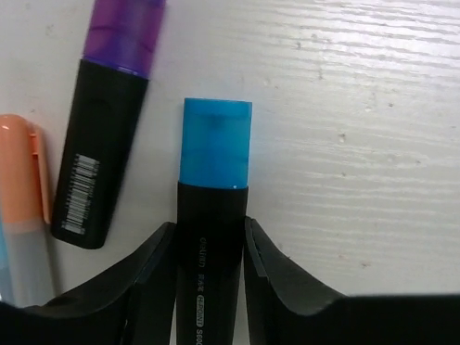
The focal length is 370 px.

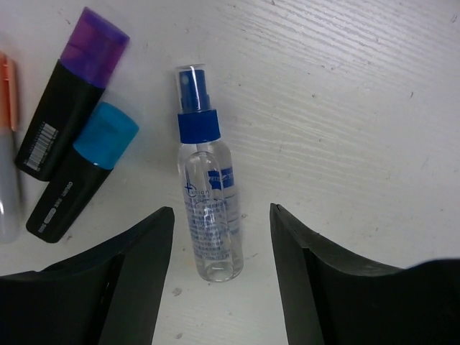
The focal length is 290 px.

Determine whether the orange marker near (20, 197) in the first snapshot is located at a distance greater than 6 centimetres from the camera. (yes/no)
Yes
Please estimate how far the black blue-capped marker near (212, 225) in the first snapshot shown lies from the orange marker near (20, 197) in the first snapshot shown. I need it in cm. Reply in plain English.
Just about 7.6 centimetres.
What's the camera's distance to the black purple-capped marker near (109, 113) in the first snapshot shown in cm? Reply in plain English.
Close to 13.3 centimetres.
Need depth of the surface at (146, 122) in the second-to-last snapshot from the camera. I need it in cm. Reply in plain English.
About 14.8 centimetres.
